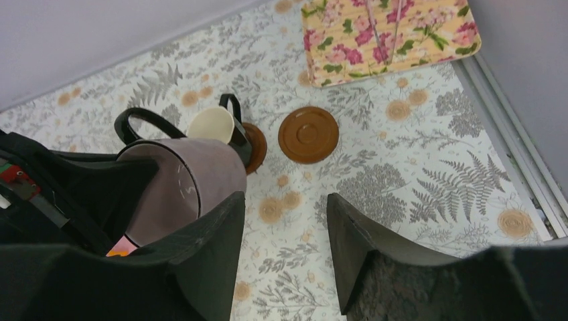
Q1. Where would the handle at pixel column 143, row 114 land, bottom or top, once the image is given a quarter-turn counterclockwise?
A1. bottom

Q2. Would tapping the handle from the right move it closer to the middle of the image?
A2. no

